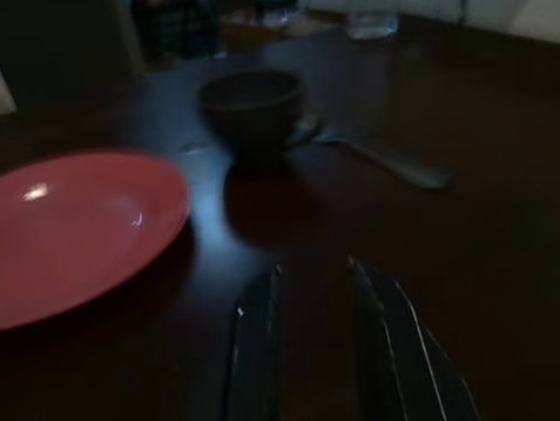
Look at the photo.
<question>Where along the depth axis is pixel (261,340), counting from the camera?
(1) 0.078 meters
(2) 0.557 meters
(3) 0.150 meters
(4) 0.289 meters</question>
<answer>1</answer>
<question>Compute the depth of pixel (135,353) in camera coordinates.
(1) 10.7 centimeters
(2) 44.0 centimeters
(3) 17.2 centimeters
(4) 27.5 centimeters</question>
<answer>4</answer>
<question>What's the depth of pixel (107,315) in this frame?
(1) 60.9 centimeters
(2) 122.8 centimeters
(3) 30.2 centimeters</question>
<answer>3</answer>
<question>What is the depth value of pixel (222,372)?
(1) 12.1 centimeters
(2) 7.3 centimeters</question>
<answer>2</answer>
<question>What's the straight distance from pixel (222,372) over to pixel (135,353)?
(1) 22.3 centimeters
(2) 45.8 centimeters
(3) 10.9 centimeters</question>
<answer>1</answer>
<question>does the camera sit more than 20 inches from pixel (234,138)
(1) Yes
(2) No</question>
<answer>2</answer>
